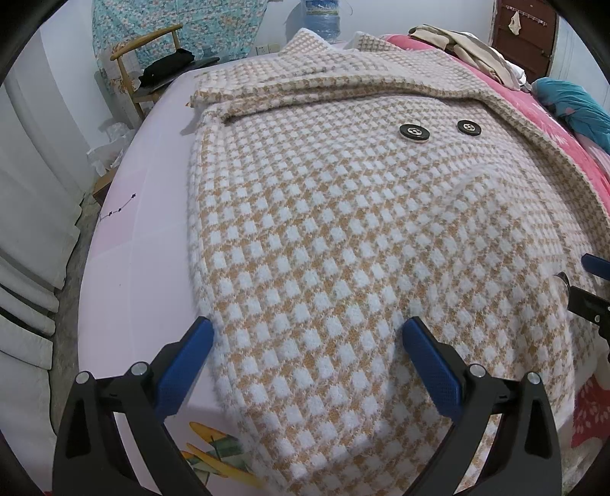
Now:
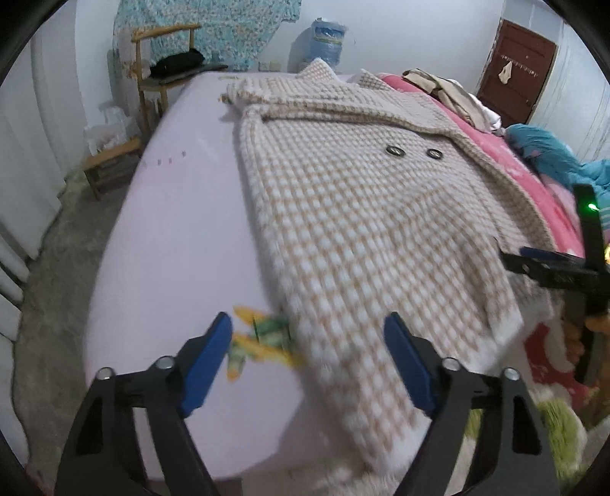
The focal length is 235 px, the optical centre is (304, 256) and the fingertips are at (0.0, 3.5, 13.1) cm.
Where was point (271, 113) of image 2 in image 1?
[234, 111]
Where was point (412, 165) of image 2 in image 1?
[441, 153]
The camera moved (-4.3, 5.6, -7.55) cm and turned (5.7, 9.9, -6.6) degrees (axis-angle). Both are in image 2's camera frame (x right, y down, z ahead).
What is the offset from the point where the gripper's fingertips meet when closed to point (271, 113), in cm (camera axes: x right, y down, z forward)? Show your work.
In image 1: (234, 111)
Lens distortion: significant, but it mostly cancels in the depth
Corrected for the turn = (234, 111) rotated by (-5.7, -9.9, 6.6) degrees = (209, 125)
Disparity in x = 209 - 271 = -62 px
Pixels from centre = 209 - 304 = -95 px
Depth = (focal length × move right - pixels from centre × move ahead) / disparity = (235 × (-4.3) - (-95) × (-7.55)) / (-62) = (-1010.5 - 717.25) / (-62) = -1727.75 / (-62) = 27.9 cm
Right of the camera ≈ -4.6 cm
Down from the camera ≈ -19.6 cm
Offset = (right, down, depth) - fingertips = (-4.6, -19.6, 27.9) - (0.0, 3.5, 13.1) = (-4.6, -23.1, 14.8) cm
Would closing now pinch that exact spot? no
